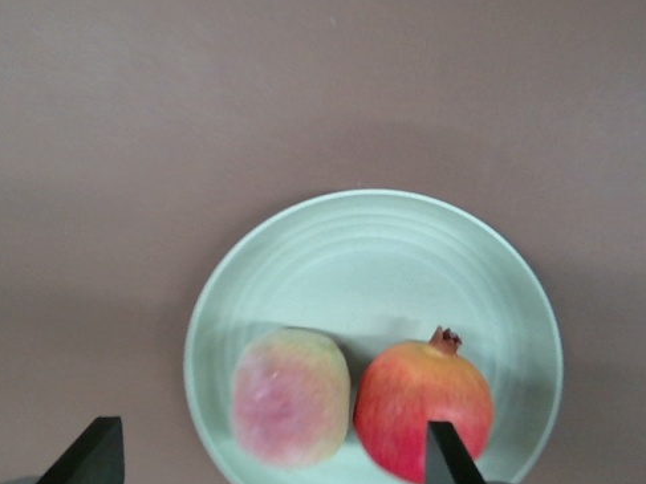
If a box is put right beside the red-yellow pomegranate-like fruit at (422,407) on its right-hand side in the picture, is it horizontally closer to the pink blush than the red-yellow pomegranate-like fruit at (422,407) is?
No.

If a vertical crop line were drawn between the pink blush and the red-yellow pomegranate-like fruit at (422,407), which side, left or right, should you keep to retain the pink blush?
Left.

